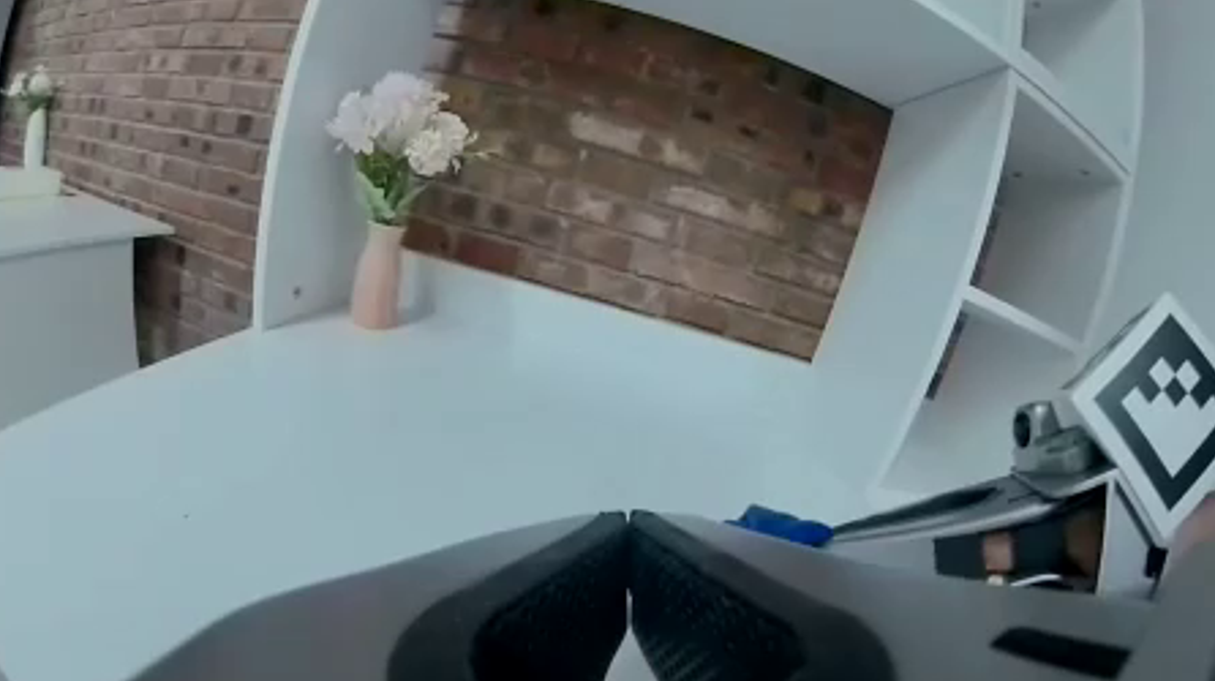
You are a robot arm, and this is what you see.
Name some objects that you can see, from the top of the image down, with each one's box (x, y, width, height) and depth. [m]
- white flower bouquet: [327, 71, 147, 155], 0.356 m
- pink vase: [351, 223, 55, 107], 0.452 m

